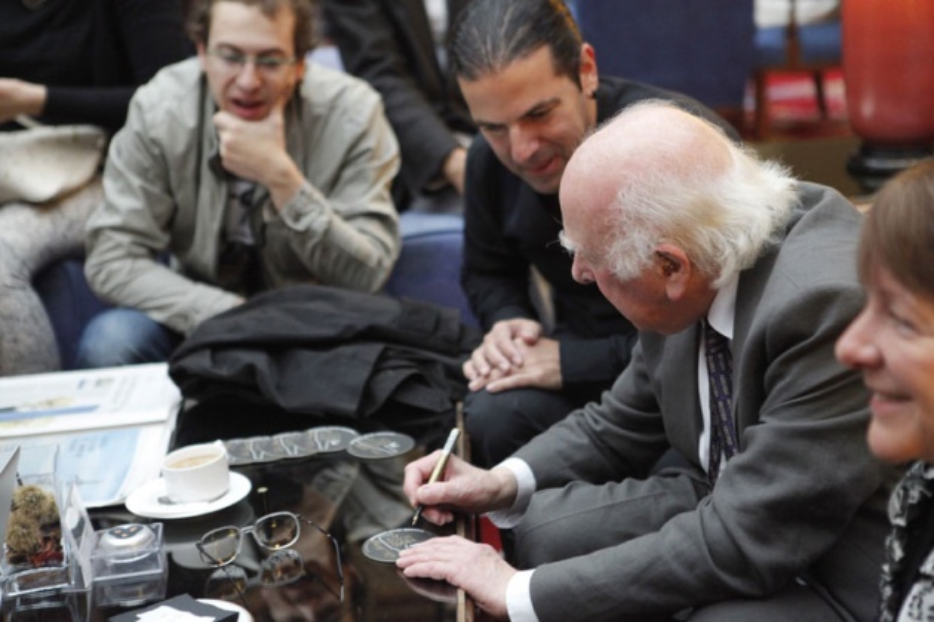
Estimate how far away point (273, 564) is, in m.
1.527
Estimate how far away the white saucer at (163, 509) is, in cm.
165.7
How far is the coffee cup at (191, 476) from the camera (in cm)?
165.5
